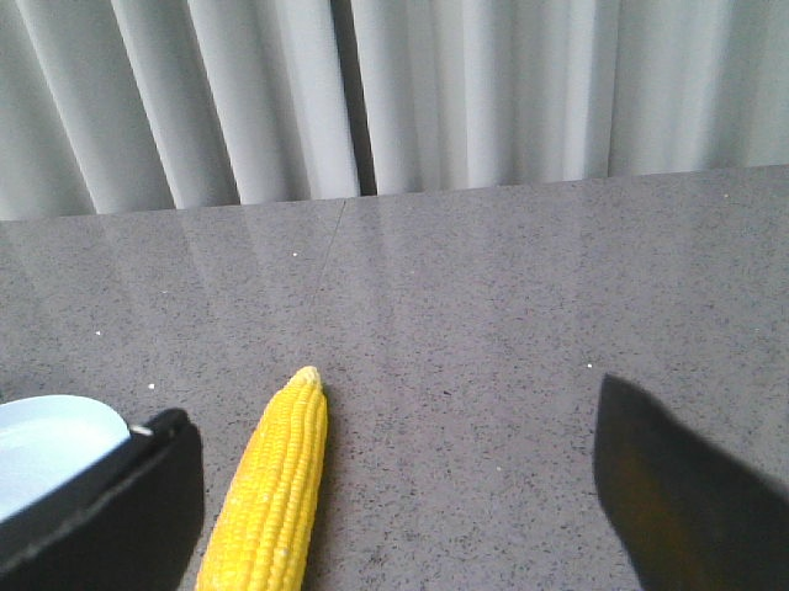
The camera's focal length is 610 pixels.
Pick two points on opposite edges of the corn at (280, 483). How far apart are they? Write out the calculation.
Actual size ~ 4.7 cm
Endpoints: (235, 475), (318, 491)
Size in the image = sqrt((318 - 235)**2 + (491 - 475)**2) = 85 px
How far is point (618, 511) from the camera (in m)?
0.109
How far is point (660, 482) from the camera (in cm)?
9.3
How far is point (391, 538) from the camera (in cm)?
34.4
